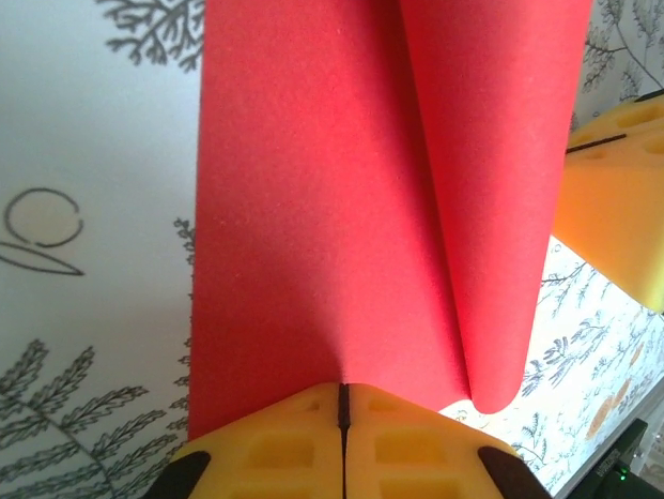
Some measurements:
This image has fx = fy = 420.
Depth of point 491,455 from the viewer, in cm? 6.0 centimetres
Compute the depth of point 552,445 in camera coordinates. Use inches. 9.5 inches
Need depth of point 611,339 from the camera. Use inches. 9.5 inches
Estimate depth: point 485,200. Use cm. 7.6 centimetres
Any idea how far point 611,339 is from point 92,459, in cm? 27.1 centimetres
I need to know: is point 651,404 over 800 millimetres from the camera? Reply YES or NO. NO
